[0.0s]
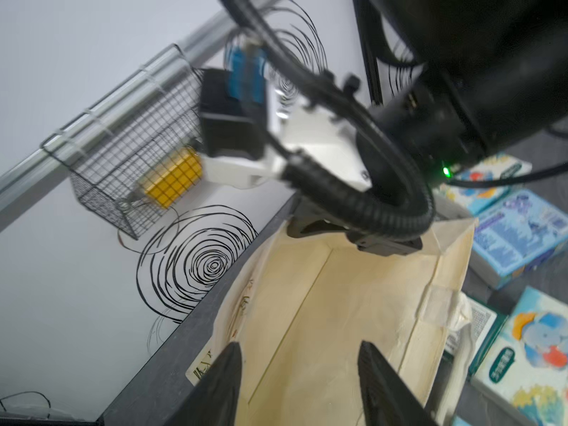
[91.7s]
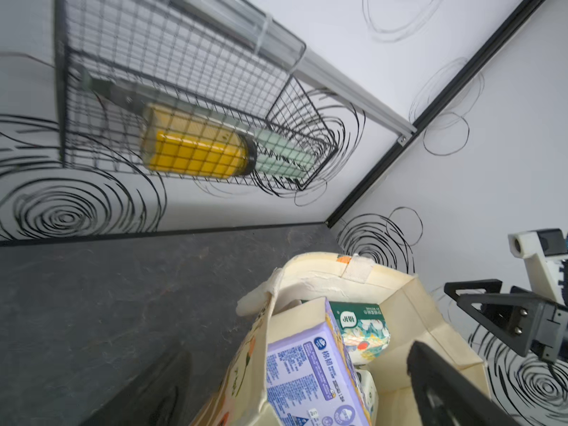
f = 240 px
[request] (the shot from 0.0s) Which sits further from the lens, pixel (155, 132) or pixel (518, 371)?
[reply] It would be pixel (155, 132).
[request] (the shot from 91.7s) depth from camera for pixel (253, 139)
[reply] It's roughly 0.281 m from the lens.
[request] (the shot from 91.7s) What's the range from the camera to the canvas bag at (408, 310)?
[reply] That's 0.342 m.
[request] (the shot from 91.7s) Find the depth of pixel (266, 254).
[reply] It's 0.652 m away.
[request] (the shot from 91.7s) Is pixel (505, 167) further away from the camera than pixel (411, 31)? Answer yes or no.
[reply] Yes
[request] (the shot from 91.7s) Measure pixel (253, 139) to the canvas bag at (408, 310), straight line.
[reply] It's about 0.315 m.
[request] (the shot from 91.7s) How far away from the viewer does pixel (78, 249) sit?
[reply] The camera is 0.433 m from pixel (78, 249).
